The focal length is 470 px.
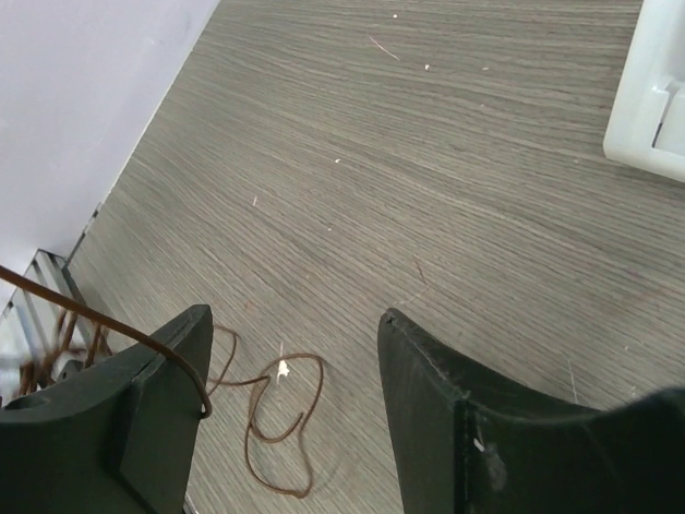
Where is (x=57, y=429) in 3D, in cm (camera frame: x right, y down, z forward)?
(-3.4, 2.1, 5.3)

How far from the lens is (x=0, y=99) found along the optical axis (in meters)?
0.450

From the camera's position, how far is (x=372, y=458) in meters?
0.214

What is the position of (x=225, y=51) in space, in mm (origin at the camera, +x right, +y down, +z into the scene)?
(-107, -187, 421)

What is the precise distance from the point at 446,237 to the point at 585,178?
6.2 centimetres

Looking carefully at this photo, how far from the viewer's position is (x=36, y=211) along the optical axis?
1.689ft

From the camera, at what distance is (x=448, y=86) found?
26.0 centimetres

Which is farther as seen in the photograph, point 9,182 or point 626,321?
point 9,182

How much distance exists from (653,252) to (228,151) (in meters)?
0.286

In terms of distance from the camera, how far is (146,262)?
384 millimetres

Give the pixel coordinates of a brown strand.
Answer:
(10, 279)

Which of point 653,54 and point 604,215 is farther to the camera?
point 604,215

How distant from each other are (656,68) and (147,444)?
0.172 meters

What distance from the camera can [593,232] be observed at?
194 millimetres

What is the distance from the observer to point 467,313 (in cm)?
21.2

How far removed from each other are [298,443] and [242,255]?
12.9 centimetres

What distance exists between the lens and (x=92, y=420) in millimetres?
62

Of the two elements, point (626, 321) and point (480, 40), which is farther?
point (480, 40)
